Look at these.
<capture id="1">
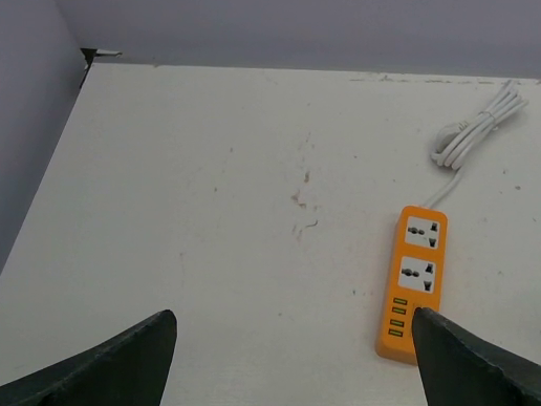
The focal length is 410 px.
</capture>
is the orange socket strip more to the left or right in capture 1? Right.
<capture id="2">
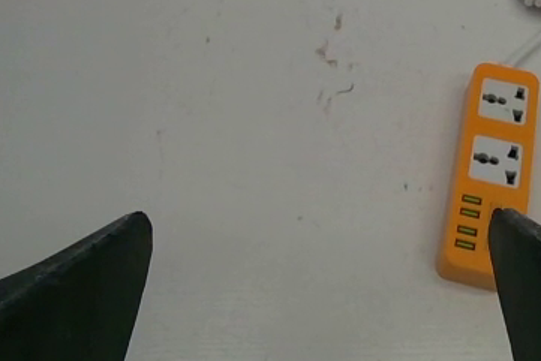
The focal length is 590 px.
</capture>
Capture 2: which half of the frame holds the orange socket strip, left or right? Right.
